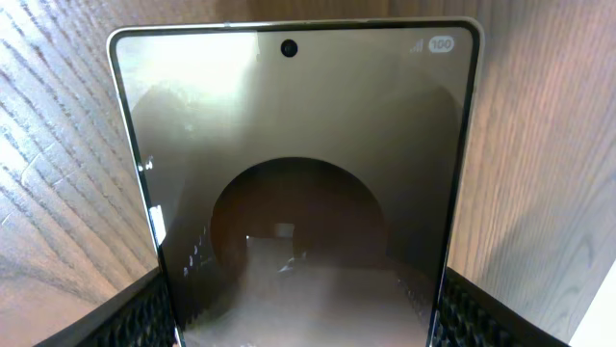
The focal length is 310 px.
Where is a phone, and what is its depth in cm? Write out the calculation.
Pixel: (295, 120)
Edges: (139, 186), (457, 181)
Size in pixels = sqrt((457 - 139)^2 + (186 - 181)^2) = 318 px
Actual size ≈ 7.7 cm
Depth = focal length * actual size / size in pixels = 310 * 7.7 / 318 = 7.5 cm
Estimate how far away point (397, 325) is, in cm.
8.8
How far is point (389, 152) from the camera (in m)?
0.07
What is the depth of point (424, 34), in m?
0.06
